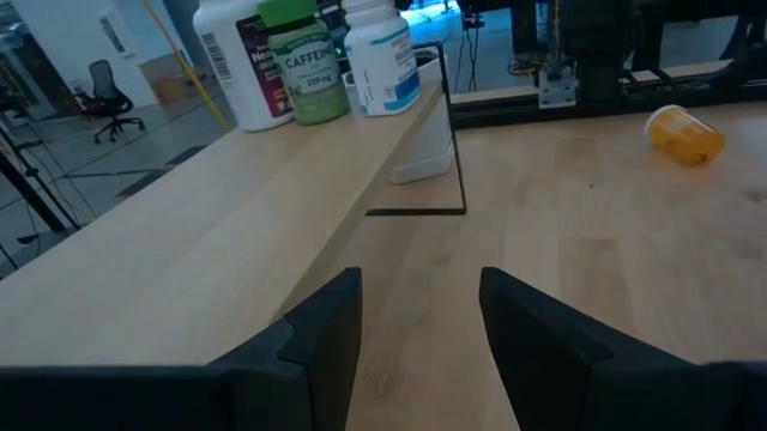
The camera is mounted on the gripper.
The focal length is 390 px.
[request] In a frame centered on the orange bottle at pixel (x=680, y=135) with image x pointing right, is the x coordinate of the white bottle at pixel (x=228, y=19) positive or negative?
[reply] Negative
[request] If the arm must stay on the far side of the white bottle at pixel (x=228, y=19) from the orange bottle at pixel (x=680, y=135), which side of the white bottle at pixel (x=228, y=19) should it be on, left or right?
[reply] Left
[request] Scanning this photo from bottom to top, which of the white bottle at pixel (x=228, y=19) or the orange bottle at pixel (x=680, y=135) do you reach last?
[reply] The white bottle
